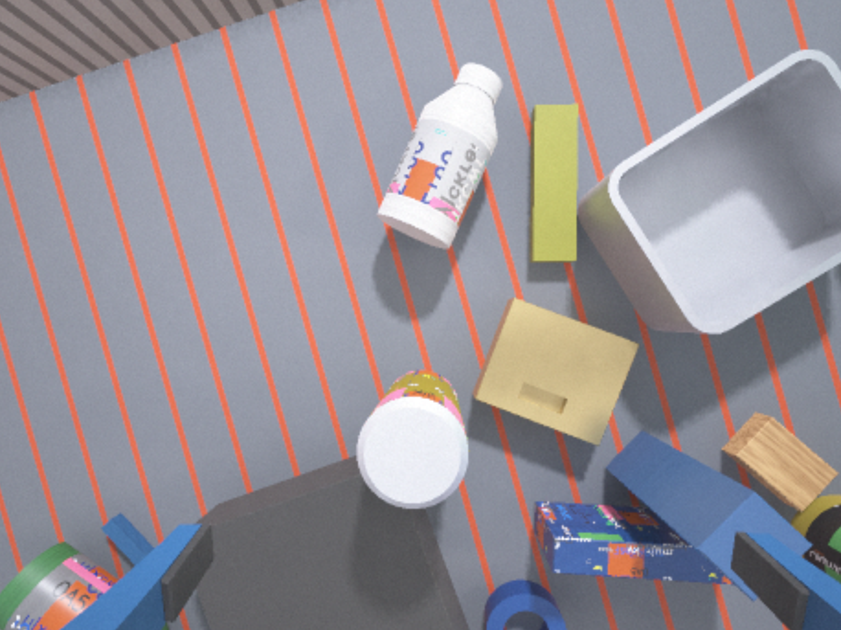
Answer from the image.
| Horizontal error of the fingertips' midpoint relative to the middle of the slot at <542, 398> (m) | 0.065 metres |
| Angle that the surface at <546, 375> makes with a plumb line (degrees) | 90° |
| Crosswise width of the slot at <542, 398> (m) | 0.011 metres |
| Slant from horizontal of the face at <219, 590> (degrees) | 0° |
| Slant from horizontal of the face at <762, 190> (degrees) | 0° |
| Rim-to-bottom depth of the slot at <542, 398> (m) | 0.008 metres |
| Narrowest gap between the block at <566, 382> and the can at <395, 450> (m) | 0.011 metres |
